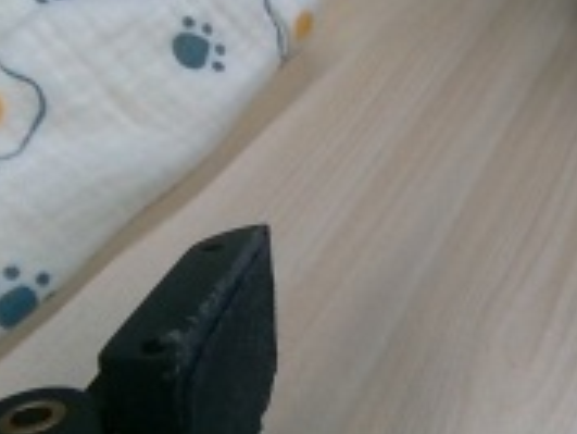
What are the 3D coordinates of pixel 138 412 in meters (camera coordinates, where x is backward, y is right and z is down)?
(-0.072, -0.014, 0.019)

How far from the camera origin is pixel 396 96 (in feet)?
0.80

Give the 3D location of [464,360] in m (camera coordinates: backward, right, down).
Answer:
(-0.190, 0.049, 0.040)

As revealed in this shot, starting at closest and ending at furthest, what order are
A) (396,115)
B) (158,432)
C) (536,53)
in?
(158,432)
(396,115)
(536,53)

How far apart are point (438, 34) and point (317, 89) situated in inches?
2.40

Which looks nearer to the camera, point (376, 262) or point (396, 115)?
point (376, 262)

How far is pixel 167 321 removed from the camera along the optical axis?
78 mm

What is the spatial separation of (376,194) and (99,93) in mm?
83

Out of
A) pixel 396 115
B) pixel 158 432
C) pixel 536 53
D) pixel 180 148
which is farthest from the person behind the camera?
pixel 536 53

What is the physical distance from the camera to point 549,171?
9.28 inches

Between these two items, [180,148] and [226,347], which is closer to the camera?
[226,347]

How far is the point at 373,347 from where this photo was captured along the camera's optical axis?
0.19 metres

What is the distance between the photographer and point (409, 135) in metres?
0.23

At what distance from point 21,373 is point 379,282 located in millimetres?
92

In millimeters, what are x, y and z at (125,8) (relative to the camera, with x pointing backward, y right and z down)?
(-200, -42, -56)

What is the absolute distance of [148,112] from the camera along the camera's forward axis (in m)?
0.20

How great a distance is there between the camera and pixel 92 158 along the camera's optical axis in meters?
0.19

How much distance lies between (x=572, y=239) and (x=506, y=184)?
0.093ft

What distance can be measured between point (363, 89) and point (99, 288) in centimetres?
11.0

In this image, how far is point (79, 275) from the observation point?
0.621ft

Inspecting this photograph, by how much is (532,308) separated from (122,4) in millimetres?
143

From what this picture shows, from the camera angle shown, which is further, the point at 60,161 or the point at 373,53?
the point at 373,53

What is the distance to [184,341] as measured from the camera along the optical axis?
7.4 centimetres
